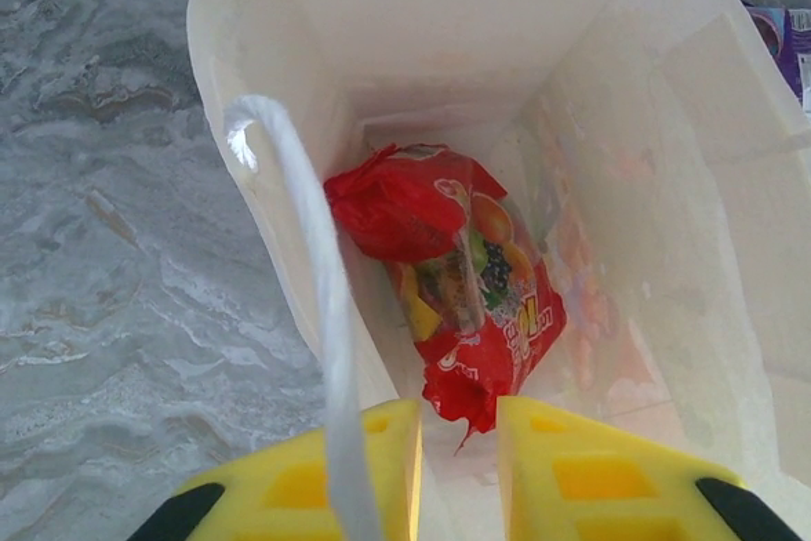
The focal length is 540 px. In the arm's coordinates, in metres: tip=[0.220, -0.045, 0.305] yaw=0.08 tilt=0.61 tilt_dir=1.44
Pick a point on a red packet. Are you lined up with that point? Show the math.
Red packet: pixel (455, 290)
Where the gripper would land, going straight down: (399, 334)
Offset right in the picture ≈ 0.027 m
Offset up in the picture ≈ 0.027 m
Picture right, in the arm's axes = (cos(yaw), sin(yaw)) = (cos(0.08), sin(0.08)) = (0.997, 0.080)
Picture up, in the arm's axes = (-sin(yaw), cos(yaw)) = (-0.080, 0.997)
Move = offset right × picture right + offset up × picture up = 0.027 × (0.997, 0.080) + 0.027 × (-0.080, 0.997) = (0.025, 0.029) m
Target = tip + move = (0.220, -0.045) + (0.025, 0.029) = (0.245, -0.016) m
Distance to move = √(0.025² + 0.029²) = 0.038 m
Lined up (within 0.02 m)? 0.038 ≥ 0.02, so no
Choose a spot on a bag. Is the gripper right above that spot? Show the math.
Bag: pixel (415, 2)
Where the gripper would land, going straight down: (399, 334)
Offset right in the picture ≈ -0.002 m
Offset up in the picture ≈ 0.122 m
Picture right, in the arm's axes = (cos(yaw), sin(yaw)) = (cos(0.08), sin(0.08)) = (0.997, 0.080)
Picture up, in the arm's axes = (-sin(yaw), cos(yaw)) = (-0.080, 0.997)
Move = offset right × picture right + offset up × picture up = -0.002 × (0.997, 0.080) + 0.122 × (-0.080, 0.997) = (-0.012, 0.121) m
Target = tip + move = (0.220, -0.045) + (-0.012, 0.121) = (0.208, 0.076) m
Distance to move = √((-0.012)² + 0.121²) = 0.122 m
Lined up (within 0.02 m)? 0.122 ≥ 0.02, so no
